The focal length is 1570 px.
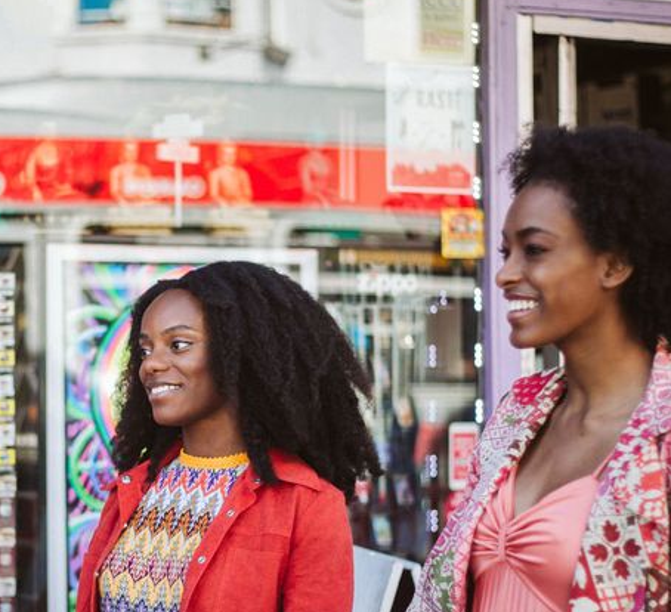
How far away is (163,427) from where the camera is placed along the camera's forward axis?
3.21 metres

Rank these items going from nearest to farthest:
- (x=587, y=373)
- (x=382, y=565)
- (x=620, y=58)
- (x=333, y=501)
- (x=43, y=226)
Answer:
(x=587, y=373), (x=333, y=501), (x=382, y=565), (x=43, y=226), (x=620, y=58)

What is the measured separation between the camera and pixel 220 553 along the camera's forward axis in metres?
2.81

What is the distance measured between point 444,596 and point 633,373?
451 millimetres

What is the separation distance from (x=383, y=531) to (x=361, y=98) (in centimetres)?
141

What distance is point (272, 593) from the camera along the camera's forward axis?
280cm

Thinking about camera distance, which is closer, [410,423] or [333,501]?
[333,501]

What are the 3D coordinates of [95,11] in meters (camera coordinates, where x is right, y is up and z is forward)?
(-0.74, 0.91, 4.88)

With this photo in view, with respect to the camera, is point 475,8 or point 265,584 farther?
point 475,8

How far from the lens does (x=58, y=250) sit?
484cm

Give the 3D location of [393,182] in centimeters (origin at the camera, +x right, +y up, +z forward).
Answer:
(19, 40, 513)

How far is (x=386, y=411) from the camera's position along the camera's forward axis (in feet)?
16.8

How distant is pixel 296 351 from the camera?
10.3ft

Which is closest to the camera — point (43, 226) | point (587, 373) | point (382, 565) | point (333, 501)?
point (587, 373)

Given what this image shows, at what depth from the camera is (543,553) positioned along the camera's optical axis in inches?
89.2

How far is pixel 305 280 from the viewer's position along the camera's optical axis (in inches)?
199

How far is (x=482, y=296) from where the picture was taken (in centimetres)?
501

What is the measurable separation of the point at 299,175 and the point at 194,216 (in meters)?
0.38

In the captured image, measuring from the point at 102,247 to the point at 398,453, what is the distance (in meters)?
1.16

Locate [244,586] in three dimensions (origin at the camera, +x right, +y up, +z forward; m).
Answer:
(-0.16, -0.50, 2.78)

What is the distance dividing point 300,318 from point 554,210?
88cm

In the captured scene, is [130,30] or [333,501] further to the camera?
[130,30]

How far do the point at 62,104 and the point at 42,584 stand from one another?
58.1 inches
